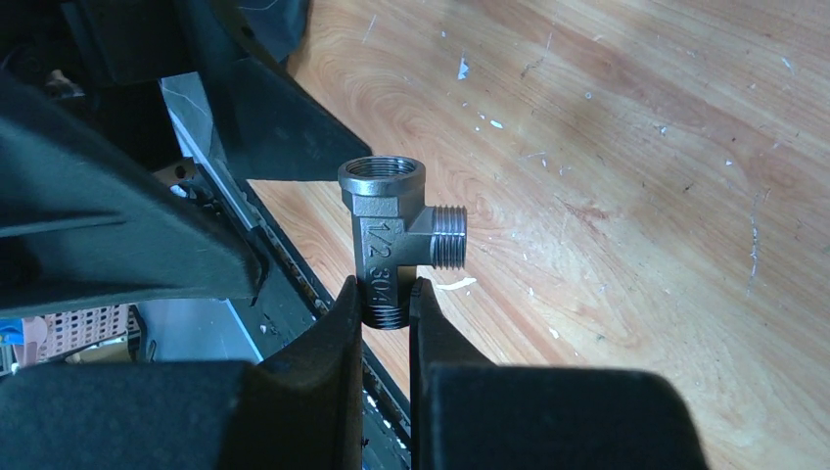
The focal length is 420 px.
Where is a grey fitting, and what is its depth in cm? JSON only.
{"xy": [410, 234], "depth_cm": 12.1}
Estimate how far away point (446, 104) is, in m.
0.270
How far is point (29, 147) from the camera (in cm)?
9.5
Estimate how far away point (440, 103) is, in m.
0.273
